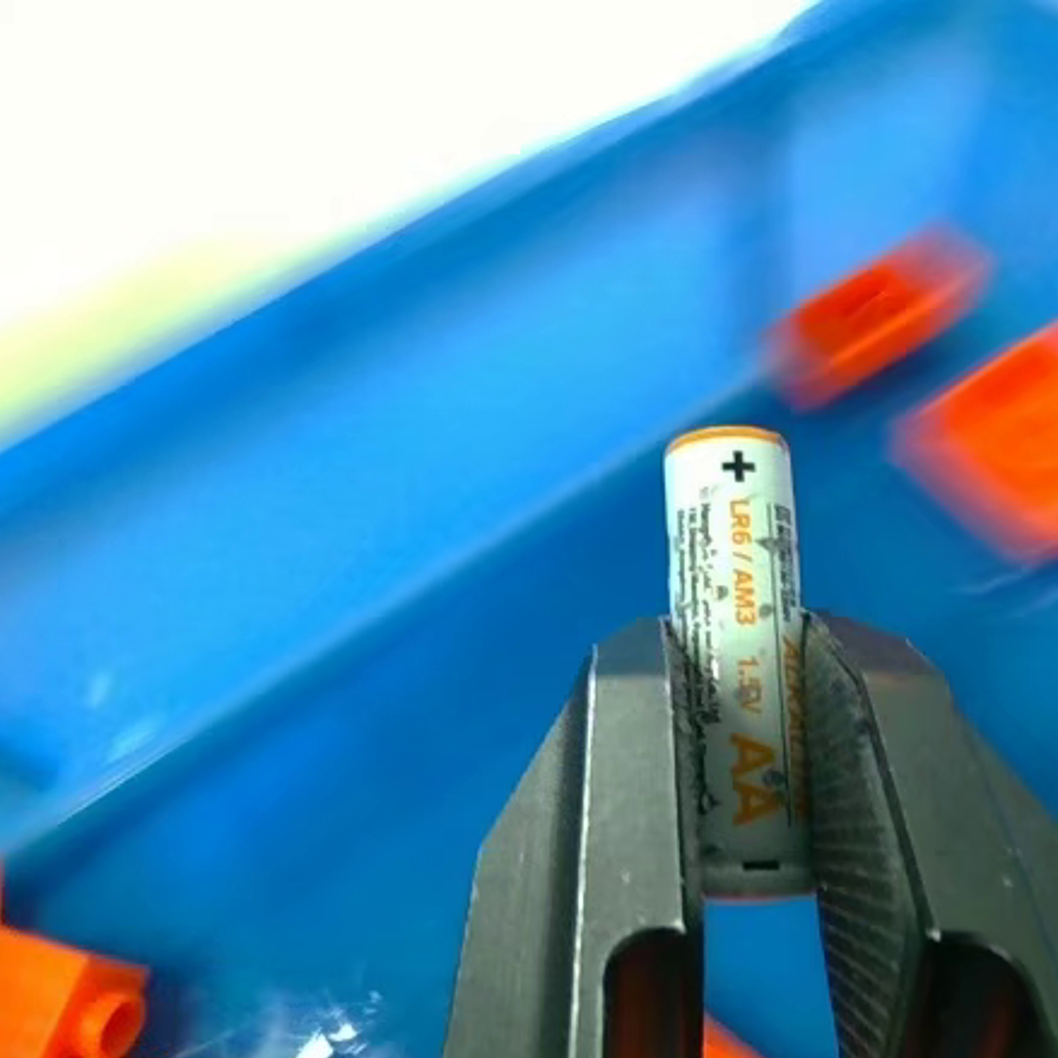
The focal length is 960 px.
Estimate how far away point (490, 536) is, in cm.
17.0
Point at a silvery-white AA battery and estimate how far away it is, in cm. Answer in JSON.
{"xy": [733, 572], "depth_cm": 9.7}
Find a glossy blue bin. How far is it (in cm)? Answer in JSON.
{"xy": [225, 651], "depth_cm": 15.3}
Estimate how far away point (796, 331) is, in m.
0.175
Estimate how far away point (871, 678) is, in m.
0.078
